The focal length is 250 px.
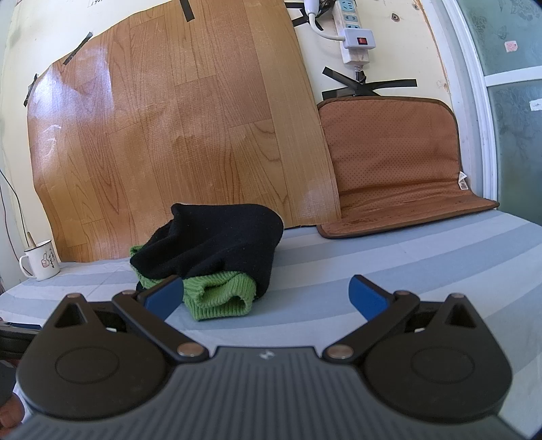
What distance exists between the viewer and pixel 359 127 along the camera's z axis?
0.46 m

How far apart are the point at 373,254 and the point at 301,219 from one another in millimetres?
213

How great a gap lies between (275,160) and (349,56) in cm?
26.9

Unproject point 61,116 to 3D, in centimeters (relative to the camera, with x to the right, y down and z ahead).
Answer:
(-52.8, -26.2, 46.0)

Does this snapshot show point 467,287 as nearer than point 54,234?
Yes

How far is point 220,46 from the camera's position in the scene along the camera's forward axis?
438mm

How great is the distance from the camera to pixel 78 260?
57.2cm

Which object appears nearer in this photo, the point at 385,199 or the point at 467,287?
the point at 467,287

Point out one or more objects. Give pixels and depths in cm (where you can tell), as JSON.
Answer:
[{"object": "cream wall", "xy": [399, 44], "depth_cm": 41.9}, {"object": "frosted window", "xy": [514, 102]}, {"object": "wood-patterned sheet", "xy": [175, 135], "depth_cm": 48.7}]

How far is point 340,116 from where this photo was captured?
457 millimetres

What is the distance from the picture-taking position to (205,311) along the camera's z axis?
0.24m

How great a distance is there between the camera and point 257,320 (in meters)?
0.23

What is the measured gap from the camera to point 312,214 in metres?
0.49

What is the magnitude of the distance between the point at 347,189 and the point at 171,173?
0.37 meters

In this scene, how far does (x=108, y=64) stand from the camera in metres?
0.43

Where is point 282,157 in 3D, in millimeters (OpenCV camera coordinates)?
(36, -119, 492)

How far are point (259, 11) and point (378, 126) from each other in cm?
35.7

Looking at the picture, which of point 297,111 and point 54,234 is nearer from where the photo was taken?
point 297,111
